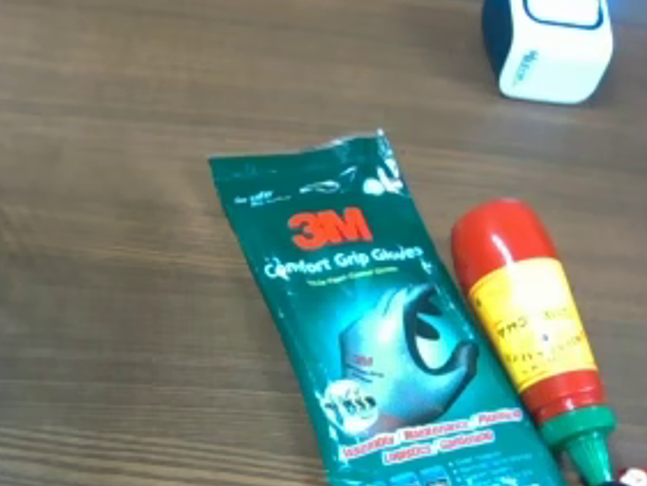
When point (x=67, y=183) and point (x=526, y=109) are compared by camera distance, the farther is point (x=526, y=109).
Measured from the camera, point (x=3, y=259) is 0.449 meters away.
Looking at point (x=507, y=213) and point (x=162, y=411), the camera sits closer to point (x=162, y=411).
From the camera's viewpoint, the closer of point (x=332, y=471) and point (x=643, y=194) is point (x=332, y=471).
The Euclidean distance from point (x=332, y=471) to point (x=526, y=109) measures 0.399 meters.
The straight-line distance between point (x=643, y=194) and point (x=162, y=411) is 0.429 meters.
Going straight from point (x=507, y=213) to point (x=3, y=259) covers 0.321 meters.
